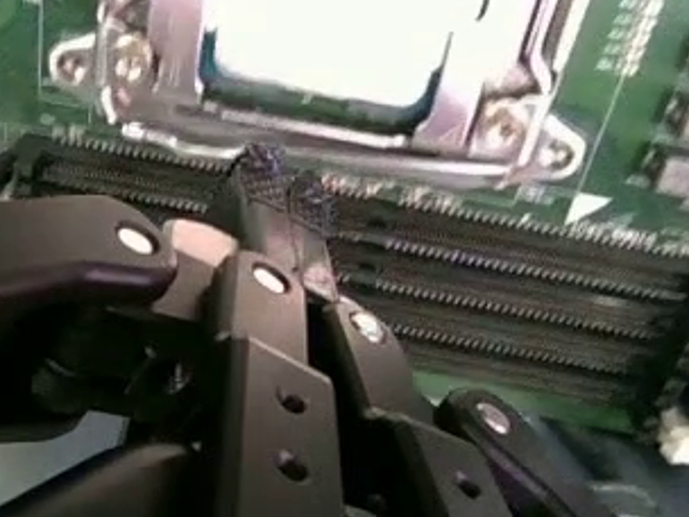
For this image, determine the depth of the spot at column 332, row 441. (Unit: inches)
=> 3.6 in or so.
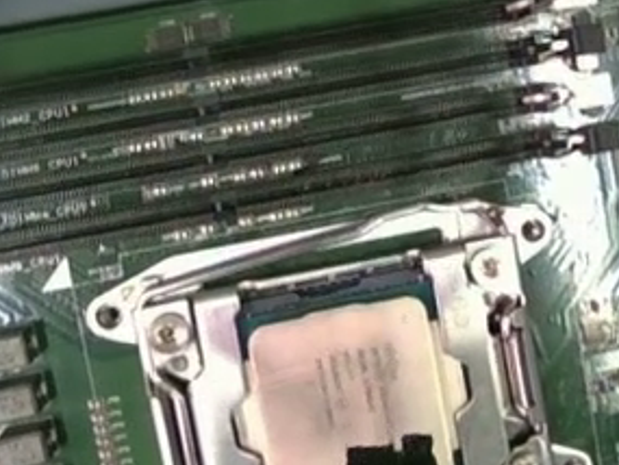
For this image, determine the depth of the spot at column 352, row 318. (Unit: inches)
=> 7.2 in or so.
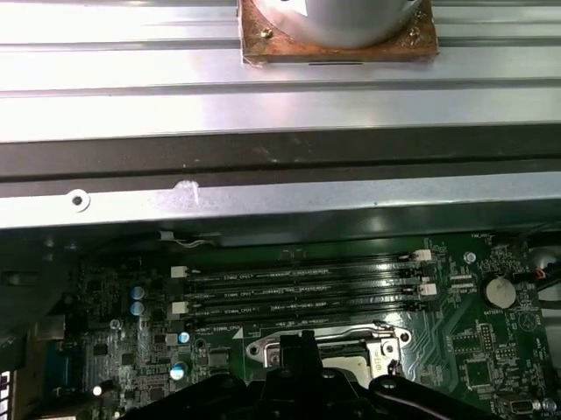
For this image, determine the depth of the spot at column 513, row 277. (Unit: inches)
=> 9.1 in or so.
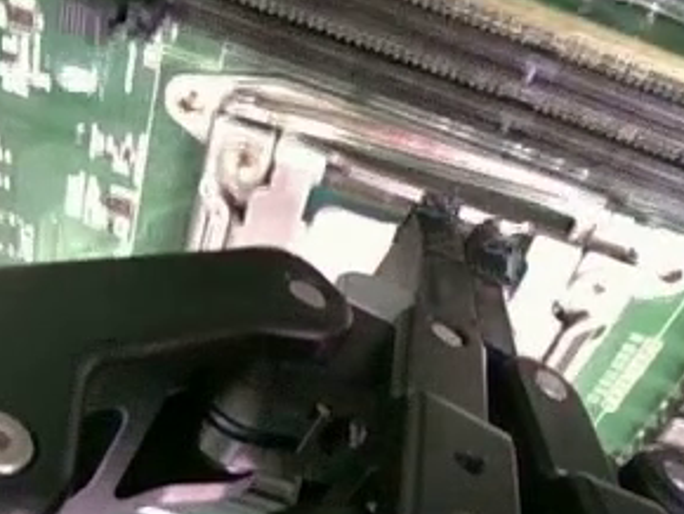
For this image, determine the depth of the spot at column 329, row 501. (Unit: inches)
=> 3.7 in or so.
